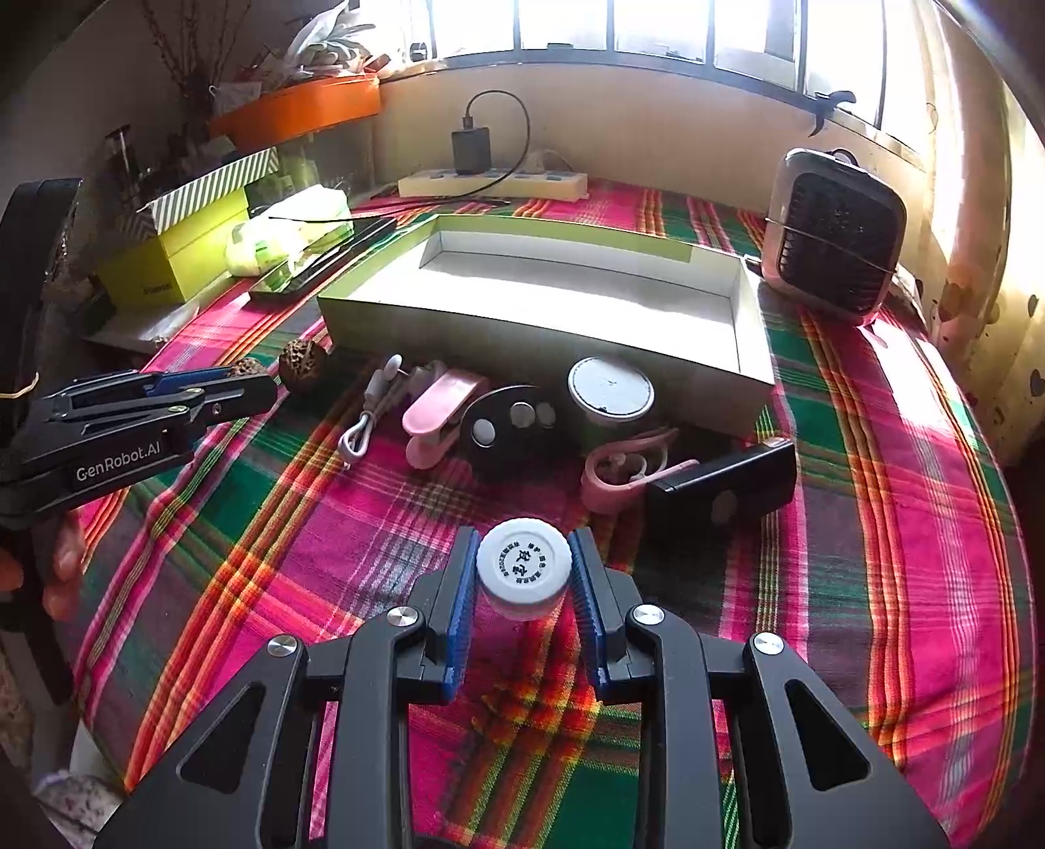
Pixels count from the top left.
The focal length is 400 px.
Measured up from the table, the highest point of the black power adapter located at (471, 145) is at 9.4 centimeters.
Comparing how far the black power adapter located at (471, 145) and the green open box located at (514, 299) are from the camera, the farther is the black power adapter.
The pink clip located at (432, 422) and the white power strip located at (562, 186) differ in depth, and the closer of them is the pink clip.
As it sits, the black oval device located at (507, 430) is 2.6 centimeters tall.
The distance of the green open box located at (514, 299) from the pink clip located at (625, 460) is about 14.9 centimeters.
